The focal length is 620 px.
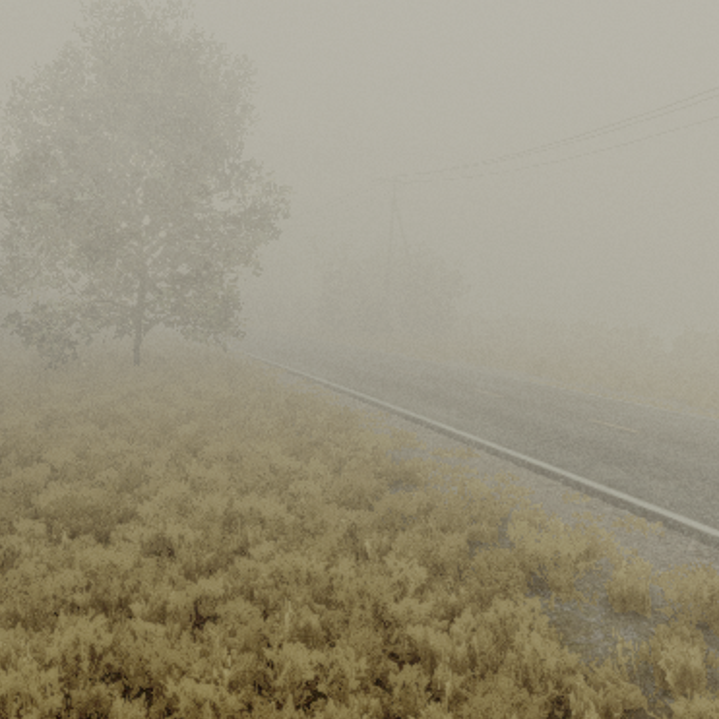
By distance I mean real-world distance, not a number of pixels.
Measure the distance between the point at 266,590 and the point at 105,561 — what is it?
1.93 m

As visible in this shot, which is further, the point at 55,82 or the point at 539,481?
the point at 55,82

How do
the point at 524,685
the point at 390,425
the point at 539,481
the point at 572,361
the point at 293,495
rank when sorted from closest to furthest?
the point at 524,685
the point at 293,495
the point at 539,481
the point at 390,425
the point at 572,361

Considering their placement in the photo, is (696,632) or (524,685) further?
(696,632)

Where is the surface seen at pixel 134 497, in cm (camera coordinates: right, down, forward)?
(-385, 231, 1045)

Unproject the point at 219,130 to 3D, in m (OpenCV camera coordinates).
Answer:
(-5.99, -9.73, 25.18)

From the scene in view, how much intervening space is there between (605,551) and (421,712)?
4721 millimetres

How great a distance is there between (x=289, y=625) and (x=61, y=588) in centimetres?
266

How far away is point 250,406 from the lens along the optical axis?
1824cm

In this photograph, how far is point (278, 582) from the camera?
300 inches

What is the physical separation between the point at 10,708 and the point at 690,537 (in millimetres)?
8810

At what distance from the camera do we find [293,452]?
13229 mm

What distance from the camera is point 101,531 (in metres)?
9.19

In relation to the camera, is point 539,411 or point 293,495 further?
point 539,411

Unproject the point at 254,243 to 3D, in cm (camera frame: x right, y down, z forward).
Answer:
(-427, -469, 2425)

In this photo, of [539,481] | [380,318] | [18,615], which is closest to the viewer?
[18,615]

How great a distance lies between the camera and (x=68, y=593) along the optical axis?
6953mm

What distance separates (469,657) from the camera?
662 centimetres

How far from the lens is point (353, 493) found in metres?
10.6
